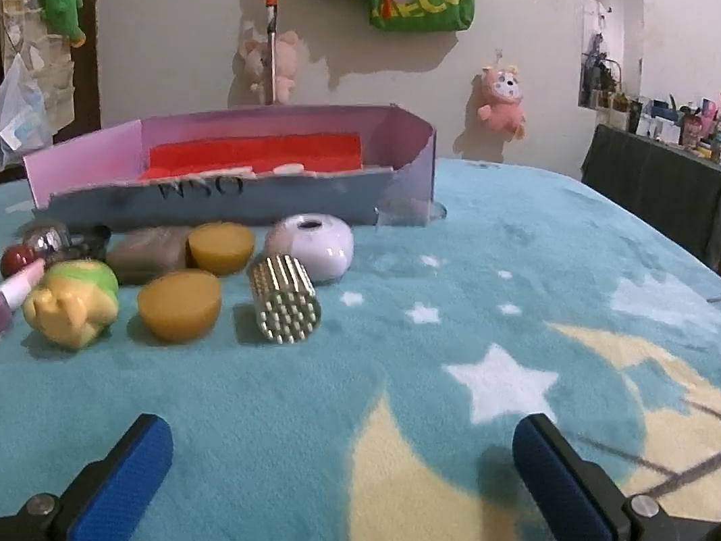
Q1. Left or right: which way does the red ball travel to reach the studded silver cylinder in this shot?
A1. Right.

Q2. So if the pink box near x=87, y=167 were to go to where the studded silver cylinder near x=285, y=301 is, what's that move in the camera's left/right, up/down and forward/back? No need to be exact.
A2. 23 cm right, 13 cm down, 18 cm back.

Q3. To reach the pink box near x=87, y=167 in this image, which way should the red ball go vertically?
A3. Up.

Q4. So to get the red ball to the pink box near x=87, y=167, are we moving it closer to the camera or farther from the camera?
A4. Farther.

